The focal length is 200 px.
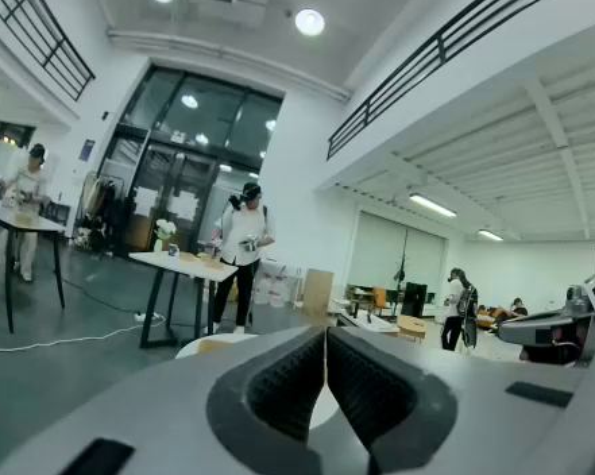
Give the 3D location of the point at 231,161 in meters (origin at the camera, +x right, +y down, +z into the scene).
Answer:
(-1.391, -1.559, 4.008)

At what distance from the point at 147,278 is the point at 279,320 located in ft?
7.27

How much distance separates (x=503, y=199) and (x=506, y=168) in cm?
114.4

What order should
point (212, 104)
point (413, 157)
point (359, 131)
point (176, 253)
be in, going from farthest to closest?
point (212, 104), point (359, 131), point (413, 157), point (176, 253)

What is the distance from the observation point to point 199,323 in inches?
55.67

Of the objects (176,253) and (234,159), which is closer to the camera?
(176,253)

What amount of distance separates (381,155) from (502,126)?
1.41 meters

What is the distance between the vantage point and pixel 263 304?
11.131ft

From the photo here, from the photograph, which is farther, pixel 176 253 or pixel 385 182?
pixel 385 182

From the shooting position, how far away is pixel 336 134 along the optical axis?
4.05 metres

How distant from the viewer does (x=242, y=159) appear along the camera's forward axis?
4.05 meters

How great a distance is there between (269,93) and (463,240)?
7.31 m

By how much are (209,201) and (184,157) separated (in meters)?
1.09

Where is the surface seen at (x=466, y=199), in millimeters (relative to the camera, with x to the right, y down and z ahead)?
(3066, -685, 2943)

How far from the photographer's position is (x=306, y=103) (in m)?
4.20

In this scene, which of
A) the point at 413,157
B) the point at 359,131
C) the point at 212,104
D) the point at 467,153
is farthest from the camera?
the point at 212,104

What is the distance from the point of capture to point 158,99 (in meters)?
3.63

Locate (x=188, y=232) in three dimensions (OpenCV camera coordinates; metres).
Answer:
(-2.168, -0.078, 3.860)

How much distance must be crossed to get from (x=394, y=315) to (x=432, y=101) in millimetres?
4742

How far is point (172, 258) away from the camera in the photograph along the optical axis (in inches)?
61.56

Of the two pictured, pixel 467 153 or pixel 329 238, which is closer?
pixel 467 153

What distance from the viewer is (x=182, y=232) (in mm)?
3835

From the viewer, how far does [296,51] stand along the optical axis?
3.37 metres
